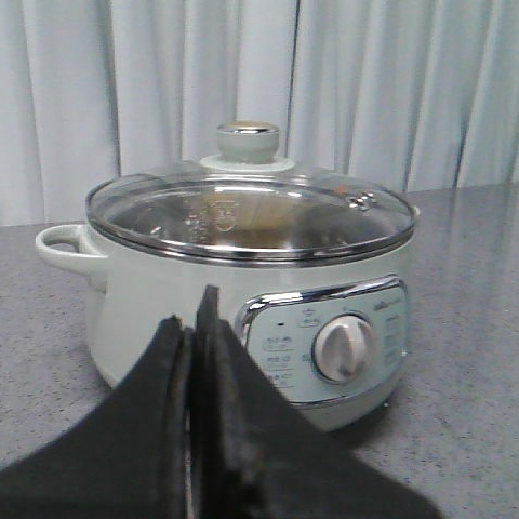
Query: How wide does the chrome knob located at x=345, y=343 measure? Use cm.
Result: 3.9
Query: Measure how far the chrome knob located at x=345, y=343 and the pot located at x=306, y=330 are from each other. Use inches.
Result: 0.9
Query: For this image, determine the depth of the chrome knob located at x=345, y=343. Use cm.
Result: 29.8
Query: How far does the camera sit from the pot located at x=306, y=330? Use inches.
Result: 11.7
